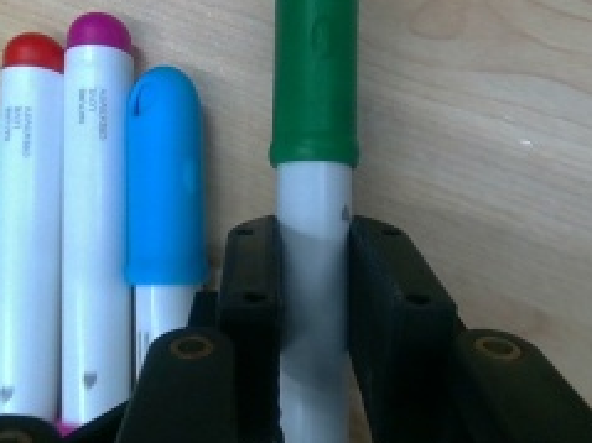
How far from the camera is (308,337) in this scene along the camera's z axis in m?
0.09

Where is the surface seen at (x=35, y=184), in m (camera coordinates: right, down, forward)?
(-0.057, -0.008, 0.114)

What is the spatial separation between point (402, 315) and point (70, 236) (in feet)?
0.24

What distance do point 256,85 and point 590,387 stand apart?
0.329 ft

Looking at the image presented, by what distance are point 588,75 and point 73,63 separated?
114 mm

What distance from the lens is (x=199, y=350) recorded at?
72 mm

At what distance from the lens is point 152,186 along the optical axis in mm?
111

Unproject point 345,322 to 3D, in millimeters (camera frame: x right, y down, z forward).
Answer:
(9, 18, 96)

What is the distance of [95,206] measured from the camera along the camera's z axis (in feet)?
0.37

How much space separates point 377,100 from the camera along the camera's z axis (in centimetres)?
12.7

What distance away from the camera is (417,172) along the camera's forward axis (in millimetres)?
125

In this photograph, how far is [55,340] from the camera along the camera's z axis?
0.370 feet

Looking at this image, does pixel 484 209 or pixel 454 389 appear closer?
pixel 454 389

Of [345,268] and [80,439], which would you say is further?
[345,268]

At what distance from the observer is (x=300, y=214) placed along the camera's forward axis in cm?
9.4

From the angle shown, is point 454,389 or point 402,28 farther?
point 402,28

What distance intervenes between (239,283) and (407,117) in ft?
0.22

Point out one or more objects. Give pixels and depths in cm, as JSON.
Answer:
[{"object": "green-capped marker", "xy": [310, 129], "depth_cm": 9.2}]
